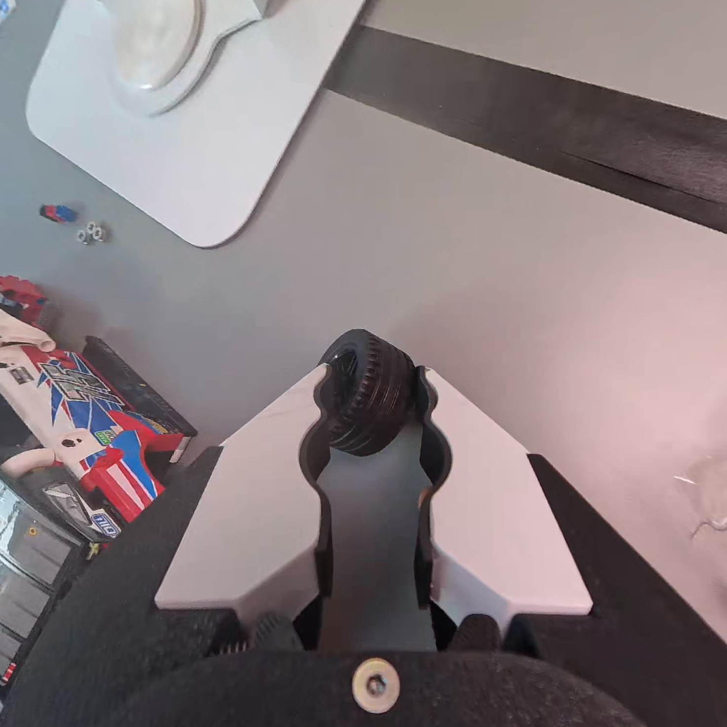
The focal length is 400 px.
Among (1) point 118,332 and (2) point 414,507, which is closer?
(2) point 414,507

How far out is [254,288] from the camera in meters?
0.20

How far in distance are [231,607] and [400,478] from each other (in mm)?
105

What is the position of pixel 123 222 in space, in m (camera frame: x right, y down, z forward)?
(-0.140, -0.080, 0.250)

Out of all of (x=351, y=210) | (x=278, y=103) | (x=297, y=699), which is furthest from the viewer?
(x=278, y=103)

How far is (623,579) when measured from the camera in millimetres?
61

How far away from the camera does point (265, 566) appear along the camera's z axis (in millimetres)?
65

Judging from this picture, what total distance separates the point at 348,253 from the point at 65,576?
167mm

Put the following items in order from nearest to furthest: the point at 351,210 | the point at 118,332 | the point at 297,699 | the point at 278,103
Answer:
the point at 297,699 → the point at 351,210 → the point at 278,103 → the point at 118,332

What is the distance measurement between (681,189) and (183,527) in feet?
0.58

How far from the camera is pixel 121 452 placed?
0.551 feet

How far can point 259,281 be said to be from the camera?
0.664 ft

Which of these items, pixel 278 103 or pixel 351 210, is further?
pixel 278 103

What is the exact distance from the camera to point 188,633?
55mm

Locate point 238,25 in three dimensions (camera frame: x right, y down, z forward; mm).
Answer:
(-62, -167, 223)

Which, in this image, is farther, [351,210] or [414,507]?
[351,210]

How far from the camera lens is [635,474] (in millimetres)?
125

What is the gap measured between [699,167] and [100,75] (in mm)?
322

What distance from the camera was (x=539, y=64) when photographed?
0.16 meters

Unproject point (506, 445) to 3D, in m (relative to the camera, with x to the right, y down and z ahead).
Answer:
(0.034, 0.020, 0.093)

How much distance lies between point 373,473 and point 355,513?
0.02 m

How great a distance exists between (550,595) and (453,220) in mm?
143

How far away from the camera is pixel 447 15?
0.18 m
